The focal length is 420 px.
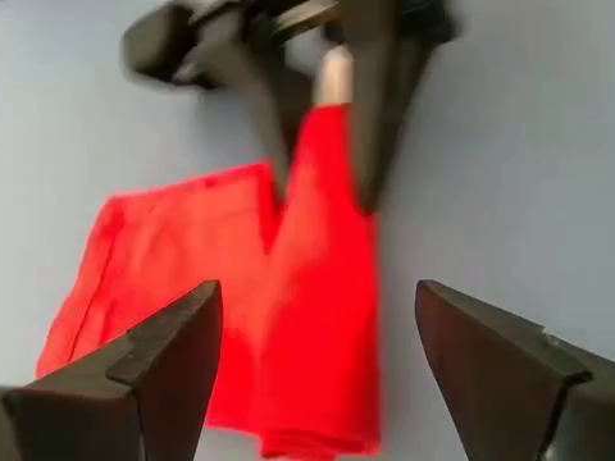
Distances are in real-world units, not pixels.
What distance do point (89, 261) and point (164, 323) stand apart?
150mm

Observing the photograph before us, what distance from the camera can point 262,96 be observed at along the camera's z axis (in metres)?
0.166

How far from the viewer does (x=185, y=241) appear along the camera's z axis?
0.188m

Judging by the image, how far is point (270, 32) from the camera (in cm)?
17.7

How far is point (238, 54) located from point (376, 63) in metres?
0.056

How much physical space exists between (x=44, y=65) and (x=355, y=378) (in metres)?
0.311

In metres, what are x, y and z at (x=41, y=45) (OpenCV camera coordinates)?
(-0.203, -0.142, 0.304)

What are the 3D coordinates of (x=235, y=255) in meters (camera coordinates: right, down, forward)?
(-0.031, 0.011, 0.176)

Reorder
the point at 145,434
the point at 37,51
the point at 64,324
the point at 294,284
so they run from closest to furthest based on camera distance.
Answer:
the point at 145,434 < the point at 294,284 < the point at 64,324 < the point at 37,51

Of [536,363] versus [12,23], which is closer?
[536,363]

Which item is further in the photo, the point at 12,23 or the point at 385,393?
the point at 12,23

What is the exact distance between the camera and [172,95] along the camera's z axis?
23.7 cm

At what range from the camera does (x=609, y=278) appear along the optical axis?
0.138 meters

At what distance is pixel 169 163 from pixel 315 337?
0.131 meters

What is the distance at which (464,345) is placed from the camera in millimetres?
87

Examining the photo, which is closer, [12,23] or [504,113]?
[504,113]

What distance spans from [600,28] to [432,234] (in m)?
0.111

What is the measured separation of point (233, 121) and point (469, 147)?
0.376ft

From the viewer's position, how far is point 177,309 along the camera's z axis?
84 millimetres

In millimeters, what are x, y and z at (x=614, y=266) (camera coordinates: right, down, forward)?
(99, 12, 139)

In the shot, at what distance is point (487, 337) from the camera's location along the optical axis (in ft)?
0.257

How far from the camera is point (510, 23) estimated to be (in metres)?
0.188

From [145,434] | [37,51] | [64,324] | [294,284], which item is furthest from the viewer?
[37,51]
